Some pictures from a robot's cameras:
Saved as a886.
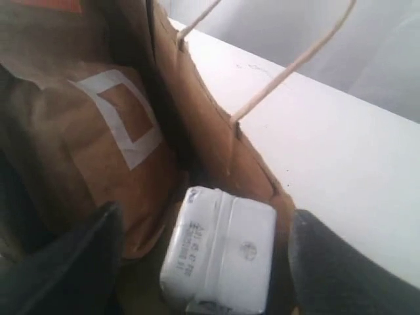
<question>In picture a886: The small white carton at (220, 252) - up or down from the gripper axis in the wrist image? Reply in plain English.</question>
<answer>Down, in its own frame.</answer>
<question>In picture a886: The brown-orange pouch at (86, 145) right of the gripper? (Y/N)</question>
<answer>N</answer>
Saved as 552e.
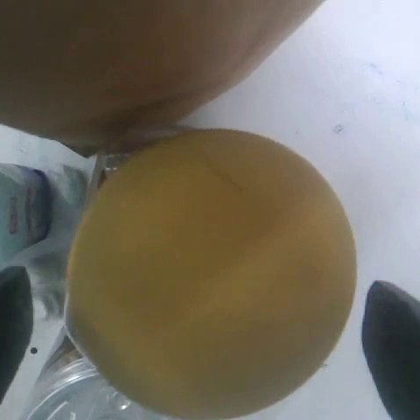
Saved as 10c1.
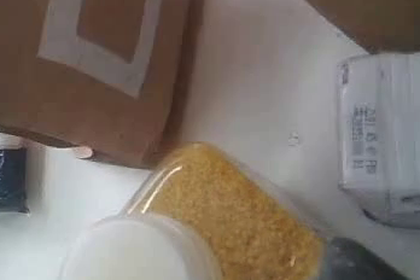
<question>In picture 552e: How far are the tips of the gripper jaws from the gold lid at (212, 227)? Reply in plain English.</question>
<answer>The gold lid at (212, 227) is 2.3 centimeters away.</answer>
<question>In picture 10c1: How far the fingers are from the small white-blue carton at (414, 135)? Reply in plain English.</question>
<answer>10.4 centimeters in a straight line.</answer>
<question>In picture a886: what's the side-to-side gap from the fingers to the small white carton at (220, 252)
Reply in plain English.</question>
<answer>About 0.5 centimeters to the right, I think.</answer>
